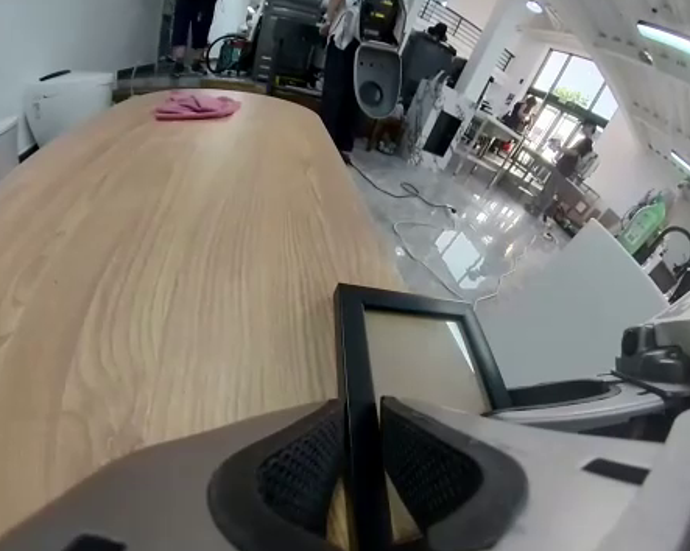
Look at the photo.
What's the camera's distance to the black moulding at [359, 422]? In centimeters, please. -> It's 9.8cm away.
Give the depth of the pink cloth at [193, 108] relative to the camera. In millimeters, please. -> Close to 329mm.
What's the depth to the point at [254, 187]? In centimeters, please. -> I'd estimate 21.8cm.
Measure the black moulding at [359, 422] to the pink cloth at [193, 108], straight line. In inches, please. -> Best guess: 20.1in.
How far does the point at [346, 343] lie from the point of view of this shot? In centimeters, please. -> Somewhere near 12.1cm.
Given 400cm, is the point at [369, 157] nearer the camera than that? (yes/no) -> yes
